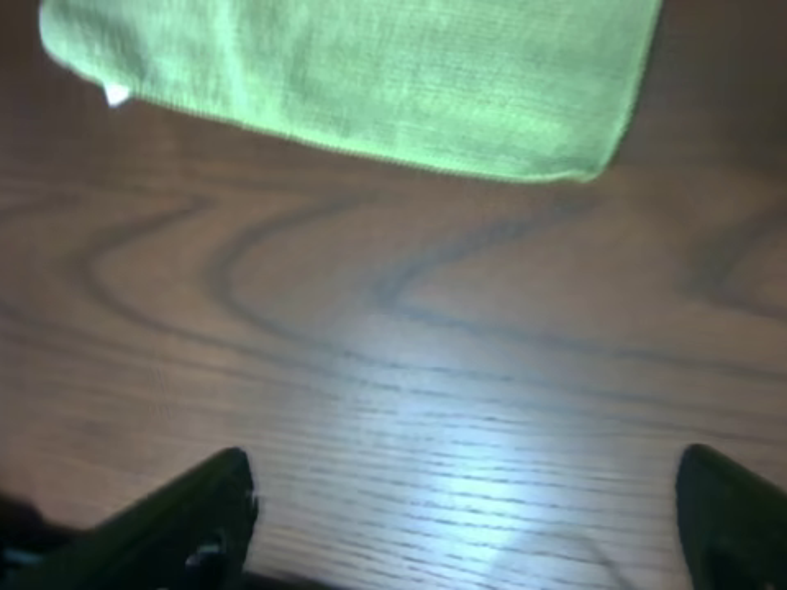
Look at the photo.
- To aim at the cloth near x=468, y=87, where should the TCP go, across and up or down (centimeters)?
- Jog 0.3 centimetres to the right and 5.7 centimetres up.
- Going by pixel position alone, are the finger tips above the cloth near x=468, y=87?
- No.
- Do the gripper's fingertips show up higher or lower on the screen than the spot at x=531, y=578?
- In the picture, the gripper's fingertips appear higher than the spot at x=531, y=578.
